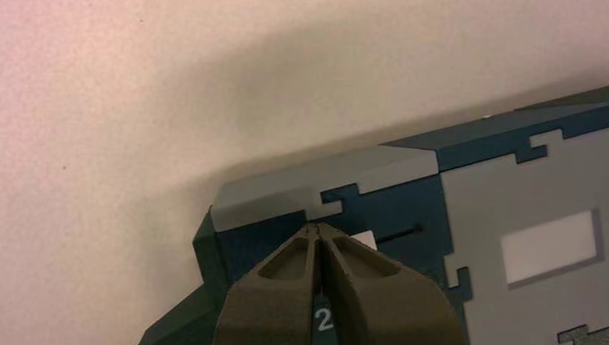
Depth of pixel column 414, row 94 from the viewer? Close to 24.1 centimetres.
In the actual world, pixel column 69, row 233 is how far from pixel column 539, row 342? 26.8 centimetres or so.
Along the camera's optical axis, how much farther is pixel column 364, row 43 than pixel column 261, row 310? Pixel column 364, row 43 is farther by 15.9 centimetres.
